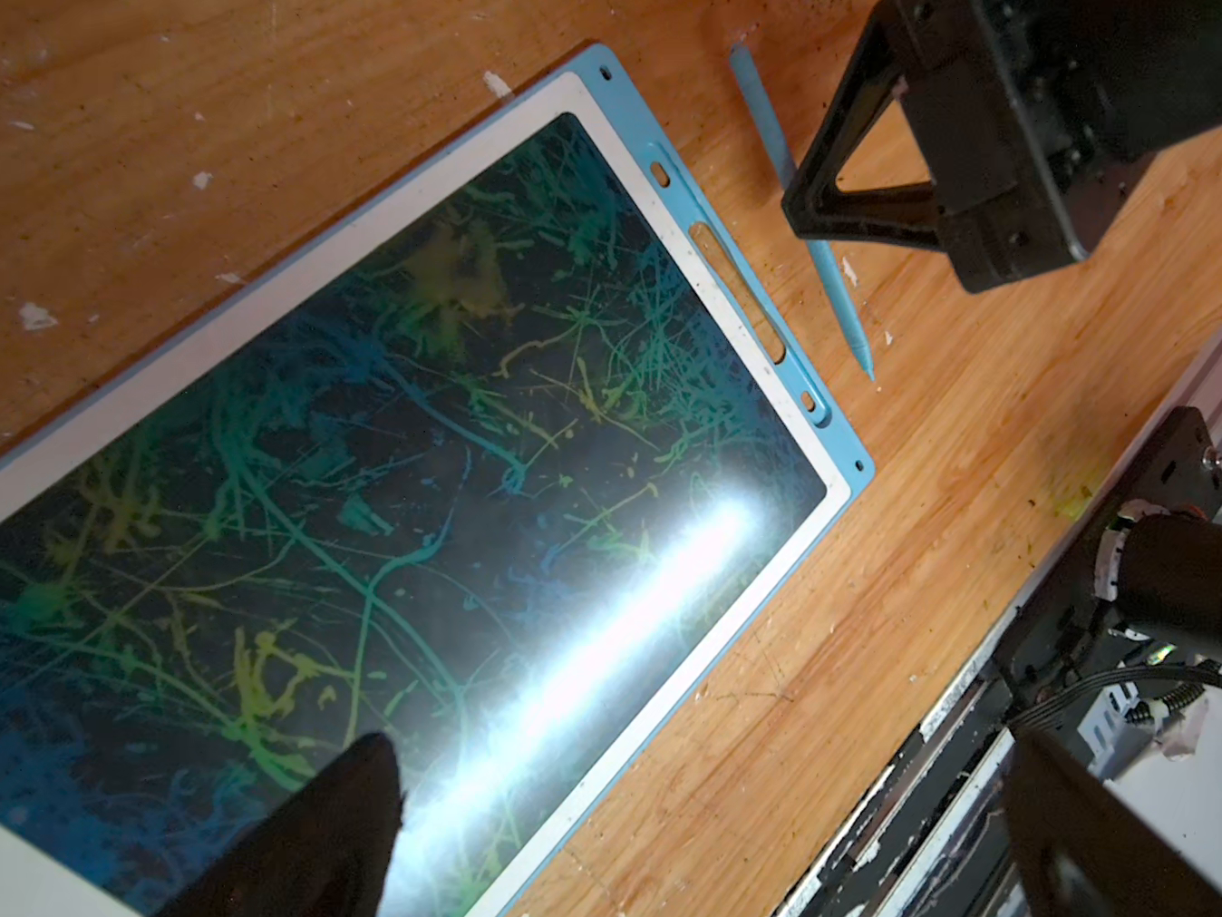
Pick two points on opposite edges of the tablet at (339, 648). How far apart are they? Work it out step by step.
Real size ~ 19.3 cm
Opposite edges: (139, 363), (514, 897)
Size in pixels = sqrt((514 - 139)**2 + (897 - 363)**2) = 653 px
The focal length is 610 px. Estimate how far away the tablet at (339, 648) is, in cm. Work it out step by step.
Distance = focal length * real size / size in pixels = 610 * 19.3 / 653 = 18.0 cm
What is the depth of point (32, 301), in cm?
15.3
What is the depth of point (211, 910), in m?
0.065
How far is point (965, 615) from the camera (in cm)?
29.7
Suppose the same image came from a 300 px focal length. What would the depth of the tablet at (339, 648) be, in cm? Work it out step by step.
Distance = focal length * real size / size in pixels = 300 * 19.3 / 653 = 8.9 cm
